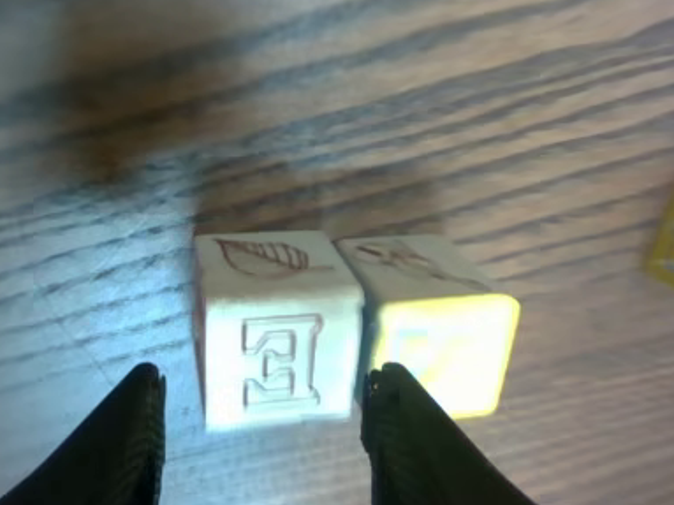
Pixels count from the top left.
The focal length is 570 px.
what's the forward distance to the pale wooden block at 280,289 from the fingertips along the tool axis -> That'd be 1.8 centimetres.
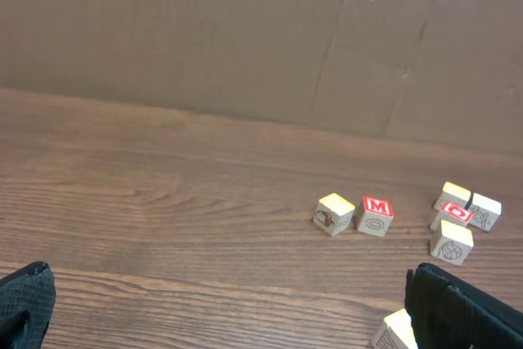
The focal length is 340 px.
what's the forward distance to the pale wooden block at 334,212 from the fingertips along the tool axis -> That'd be 23.1 centimetres.
